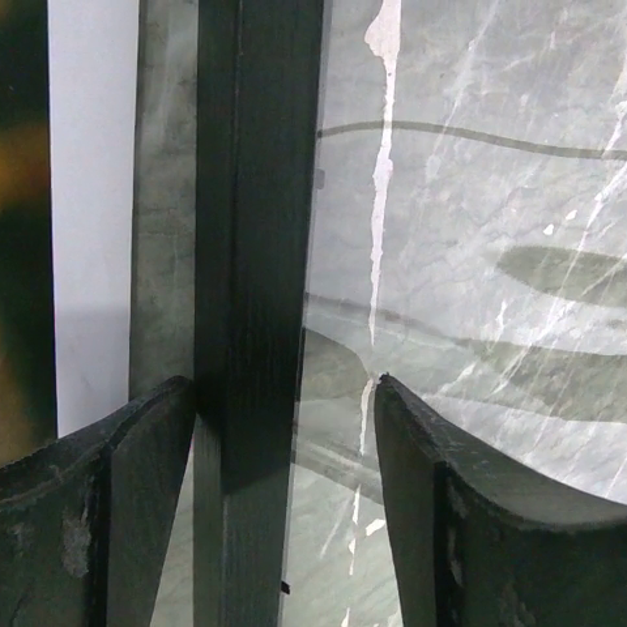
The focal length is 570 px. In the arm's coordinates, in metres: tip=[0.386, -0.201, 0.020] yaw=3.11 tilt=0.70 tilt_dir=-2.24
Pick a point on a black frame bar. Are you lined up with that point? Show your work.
Black frame bar: pixel (257, 35)
Going straight down, the gripper lands at: (277, 383)
Error right in the image ≈ -0.006 m
Error up in the image ≈ 0.083 m
Image right, in the arm's axes = (cos(yaw), sin(yaw)) = (cos(3.11), sin(3.11)) = (-1.000, 0.032)
Image up, in the arm's axes = (-sin(yaw), cos(yaw)) = (-0.032, -1.000)
Move = error right × image right + error up × image up = -0.006 × (-1.000, 0.032) + 0.083 × (-0.032, -1.000) = (0.003, -0.083) m
Target = tip + move = (0.386, -0.201) + (0.003, -0.083) = (0.389, -0.284) m
Length of the move = √(0.003² + (-0.083)²) = 0.083 m
Lined up (within 0.02 m)? 0.083 ≥ 0.02, so no
